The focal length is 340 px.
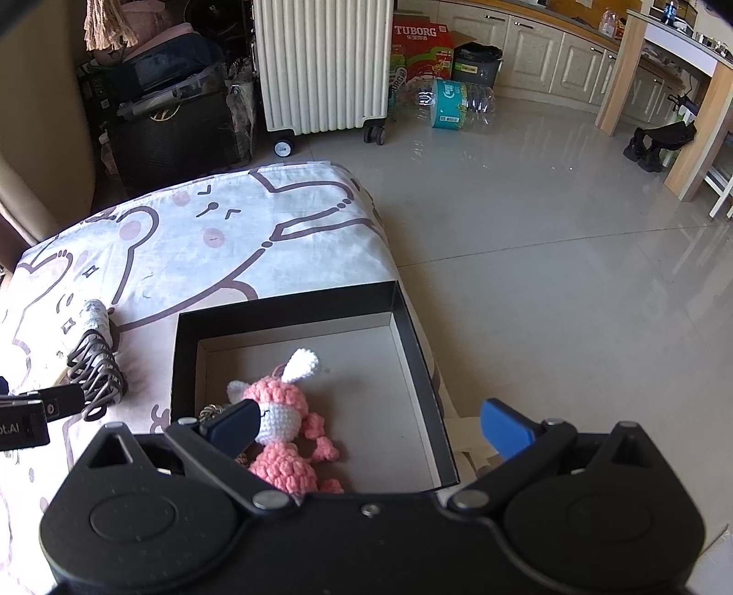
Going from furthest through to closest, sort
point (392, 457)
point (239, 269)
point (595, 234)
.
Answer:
point (595, 234) > point (239, 269) > point (392, 457)

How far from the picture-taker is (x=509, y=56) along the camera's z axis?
1.151 m

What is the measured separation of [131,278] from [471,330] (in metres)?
0.536

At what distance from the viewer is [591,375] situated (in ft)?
1.702

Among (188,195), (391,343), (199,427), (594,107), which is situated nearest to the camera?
(199,427)

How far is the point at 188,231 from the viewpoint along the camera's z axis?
16.94 inches

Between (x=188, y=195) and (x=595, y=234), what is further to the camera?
(x=595, y=234)

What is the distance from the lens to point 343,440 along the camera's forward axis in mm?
276

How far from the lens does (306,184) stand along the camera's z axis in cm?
49.2

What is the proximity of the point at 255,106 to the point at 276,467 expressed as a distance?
91.4cm

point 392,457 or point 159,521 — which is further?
point 392,457

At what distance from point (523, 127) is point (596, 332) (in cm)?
95.5

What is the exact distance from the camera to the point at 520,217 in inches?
29.69

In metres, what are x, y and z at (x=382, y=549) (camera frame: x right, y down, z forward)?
(0.001, 0.037, 0.044)

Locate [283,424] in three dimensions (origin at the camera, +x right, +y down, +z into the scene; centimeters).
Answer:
(-6.8, 8.1, 24.0)

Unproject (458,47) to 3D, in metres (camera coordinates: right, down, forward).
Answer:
(0.312, -0.990, 0.935)

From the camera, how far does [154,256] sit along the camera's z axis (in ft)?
1.320

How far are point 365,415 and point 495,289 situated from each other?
42.7cm

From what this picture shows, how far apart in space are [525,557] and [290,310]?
279mm

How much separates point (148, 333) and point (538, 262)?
718 mm

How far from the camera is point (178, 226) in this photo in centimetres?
43.8

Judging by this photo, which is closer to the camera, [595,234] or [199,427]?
[199,427]

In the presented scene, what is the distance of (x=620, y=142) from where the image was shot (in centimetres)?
125.5
